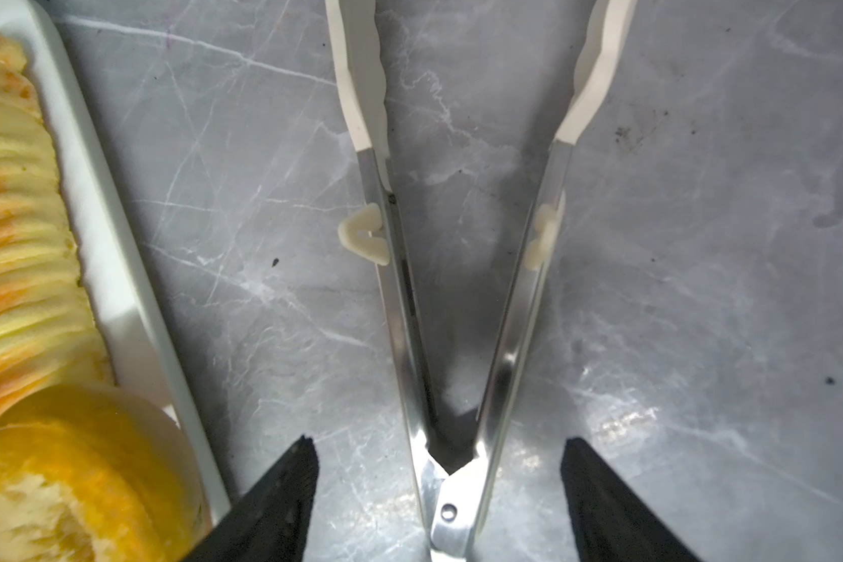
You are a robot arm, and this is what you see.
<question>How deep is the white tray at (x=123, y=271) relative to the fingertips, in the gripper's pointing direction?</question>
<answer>8.2 centimetres</answer>
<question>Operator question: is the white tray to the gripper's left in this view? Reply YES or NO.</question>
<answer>YES</answer>
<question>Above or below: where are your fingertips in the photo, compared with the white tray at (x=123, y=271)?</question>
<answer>Below</answer>
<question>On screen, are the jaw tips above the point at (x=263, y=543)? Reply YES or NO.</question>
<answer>YES</answer>
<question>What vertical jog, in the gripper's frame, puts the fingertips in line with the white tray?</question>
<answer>Up by 1.2 centimetres</answer>
